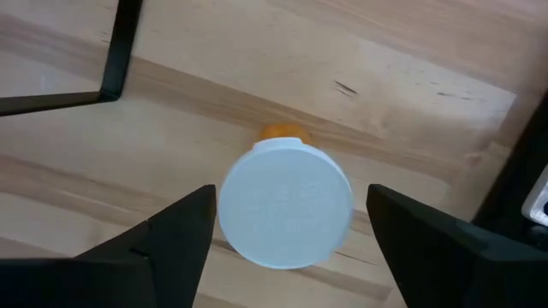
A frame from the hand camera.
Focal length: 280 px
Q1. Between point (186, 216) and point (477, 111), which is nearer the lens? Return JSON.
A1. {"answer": "point (186, 216)"}

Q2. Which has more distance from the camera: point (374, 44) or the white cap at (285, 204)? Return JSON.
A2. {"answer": "point (374, 44)"}

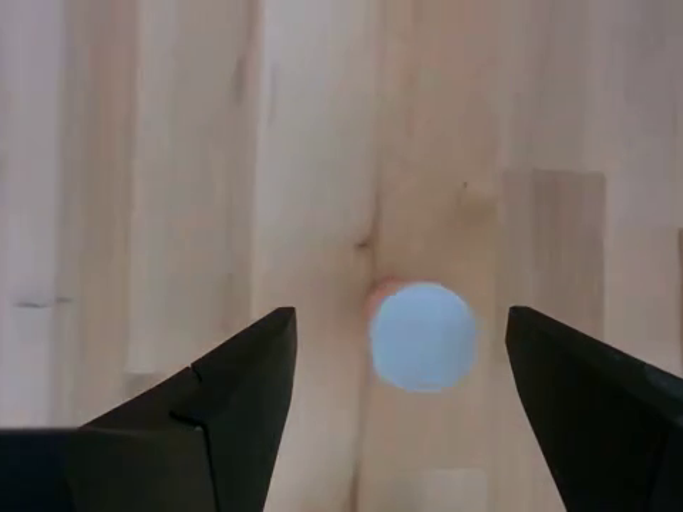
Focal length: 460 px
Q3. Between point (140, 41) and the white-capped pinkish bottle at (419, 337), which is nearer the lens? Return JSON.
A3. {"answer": "white-capped pinkish bottle at (419, 337)"}

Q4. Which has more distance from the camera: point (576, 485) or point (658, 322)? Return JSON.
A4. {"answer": "point (658, 322)"}

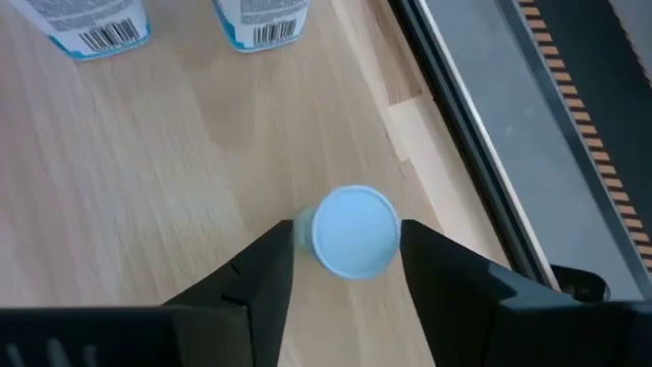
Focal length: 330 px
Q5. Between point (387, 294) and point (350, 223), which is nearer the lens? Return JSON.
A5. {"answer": "point (350, 223)"}

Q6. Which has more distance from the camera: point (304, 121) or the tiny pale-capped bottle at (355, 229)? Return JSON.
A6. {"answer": "point (304, 121)"}

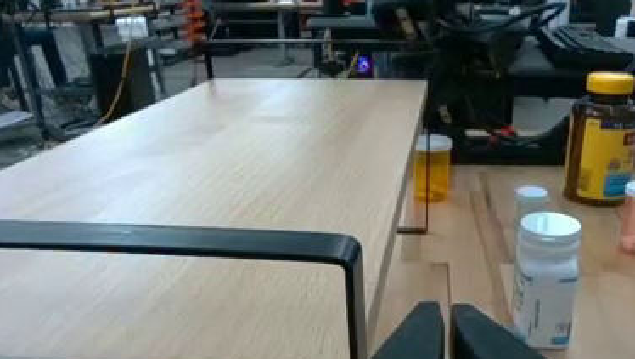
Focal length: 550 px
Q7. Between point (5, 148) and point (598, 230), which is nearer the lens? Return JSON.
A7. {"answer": "point (598, 230)"}

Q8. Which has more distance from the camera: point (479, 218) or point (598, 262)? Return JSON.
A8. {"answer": "point (479, 218)"}

